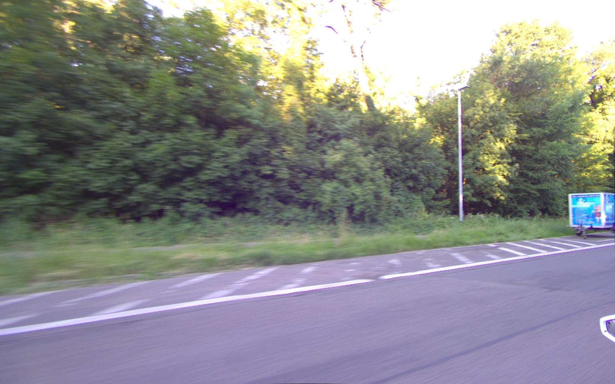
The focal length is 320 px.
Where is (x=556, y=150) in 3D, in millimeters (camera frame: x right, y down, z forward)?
(19142, -3249, 24428)

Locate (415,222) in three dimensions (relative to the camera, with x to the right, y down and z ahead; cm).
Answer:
(580, 147, 1732)

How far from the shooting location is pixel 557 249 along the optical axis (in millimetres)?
10309

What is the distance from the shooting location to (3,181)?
10993mm

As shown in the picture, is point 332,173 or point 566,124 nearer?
point 332,173

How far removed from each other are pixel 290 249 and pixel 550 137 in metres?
26.5

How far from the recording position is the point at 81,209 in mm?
10502

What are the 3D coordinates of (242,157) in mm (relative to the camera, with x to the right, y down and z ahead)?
(-2837, -1485, 13377)

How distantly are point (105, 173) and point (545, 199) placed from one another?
32.2 m

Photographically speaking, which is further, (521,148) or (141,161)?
(521,148)

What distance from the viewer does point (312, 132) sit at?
17.0 meters

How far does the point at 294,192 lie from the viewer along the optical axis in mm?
14739

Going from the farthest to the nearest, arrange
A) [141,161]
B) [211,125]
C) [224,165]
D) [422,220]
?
[422,220], [211,125], [224,165], [141,161]

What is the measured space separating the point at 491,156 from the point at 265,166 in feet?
59.9

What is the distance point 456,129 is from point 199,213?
20.5m

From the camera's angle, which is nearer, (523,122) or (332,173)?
(332,173)

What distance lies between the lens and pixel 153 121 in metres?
12.9

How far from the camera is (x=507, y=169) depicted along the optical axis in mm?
22941

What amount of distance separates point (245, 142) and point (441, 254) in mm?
8604

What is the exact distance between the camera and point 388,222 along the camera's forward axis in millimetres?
16839

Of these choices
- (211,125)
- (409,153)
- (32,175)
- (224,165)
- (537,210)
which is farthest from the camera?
(537,210)

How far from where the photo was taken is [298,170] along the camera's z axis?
15486 mm

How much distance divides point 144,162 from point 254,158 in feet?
15.0
